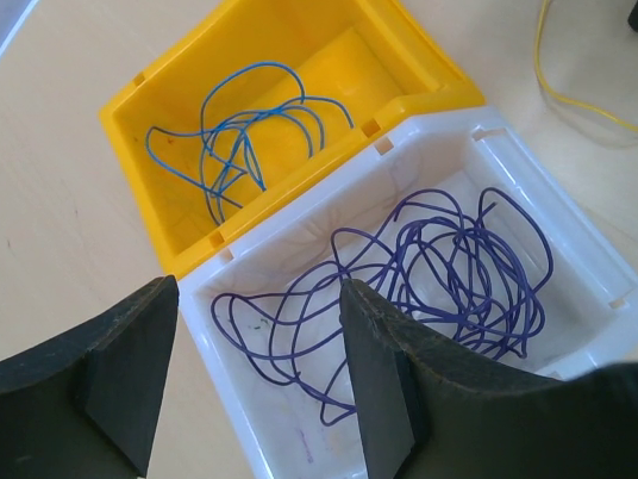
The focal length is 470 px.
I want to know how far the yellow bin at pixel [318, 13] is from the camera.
I'd say 280 millimeters.

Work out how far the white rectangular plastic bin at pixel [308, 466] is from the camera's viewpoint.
Estimated at 213 millimeters.

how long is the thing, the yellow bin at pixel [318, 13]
Looks like 178 millimeters.

